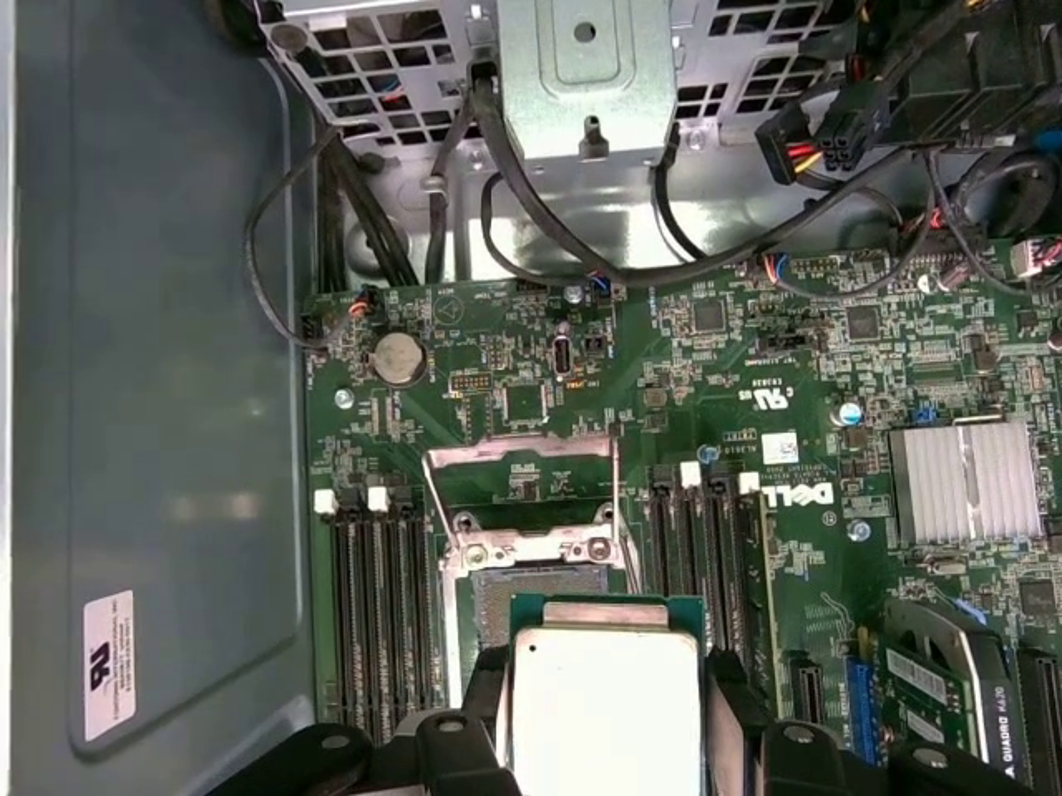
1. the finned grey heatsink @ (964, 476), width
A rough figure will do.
~46 millimeters.
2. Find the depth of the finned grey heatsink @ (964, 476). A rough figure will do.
~234 millimeters.
